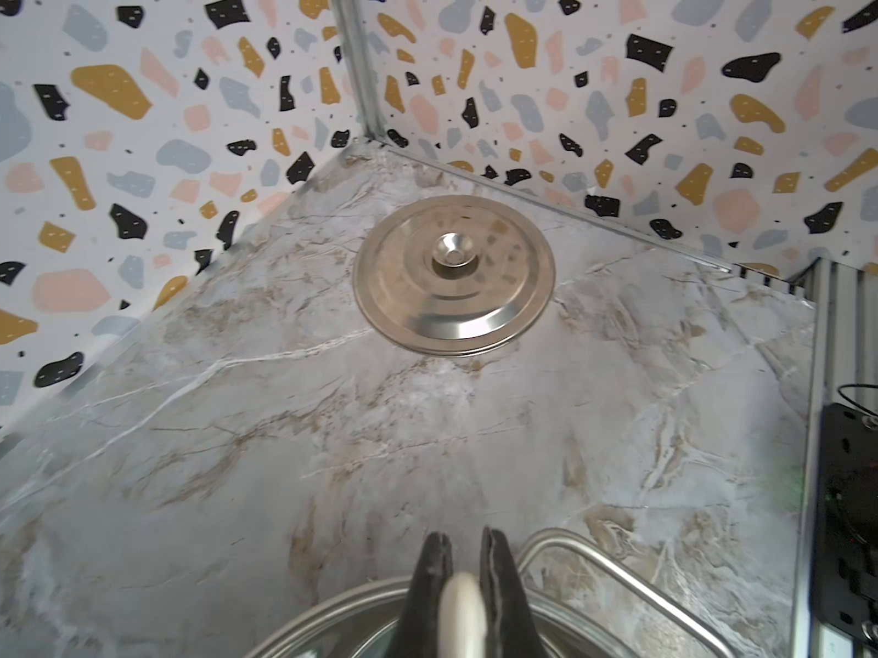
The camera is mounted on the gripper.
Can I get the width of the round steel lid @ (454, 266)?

approximately 10.1 in

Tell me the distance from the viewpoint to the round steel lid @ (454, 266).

approximately 17.7 in

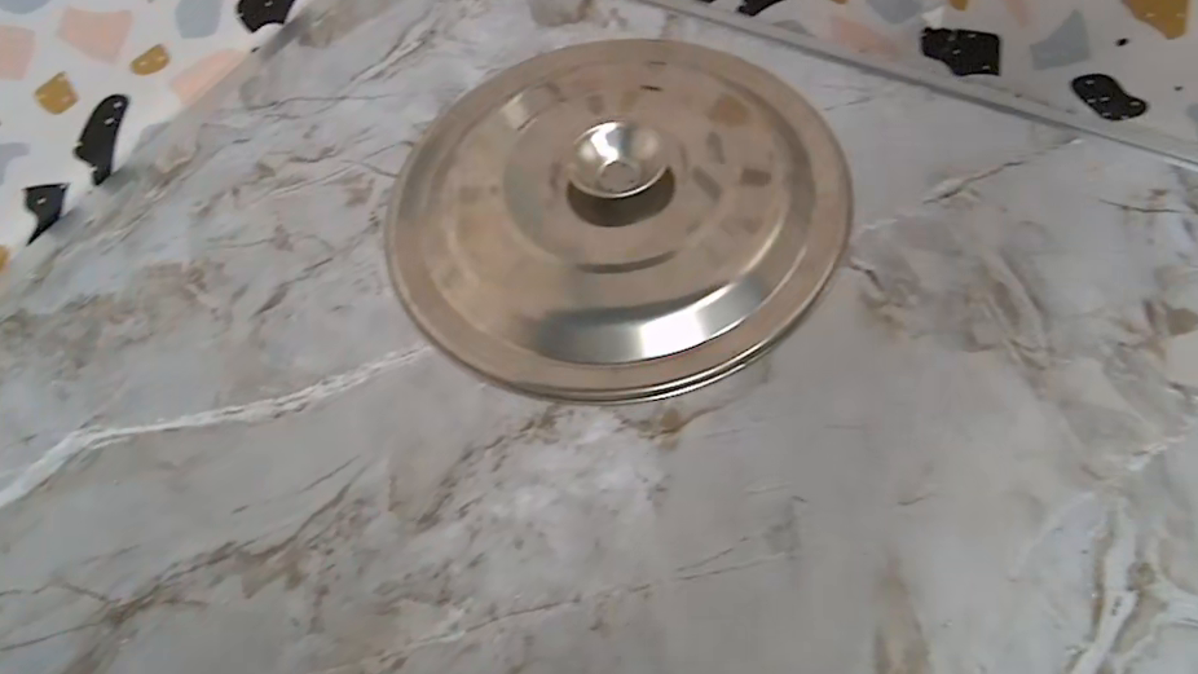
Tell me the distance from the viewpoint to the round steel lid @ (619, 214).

approximately 18.3 in

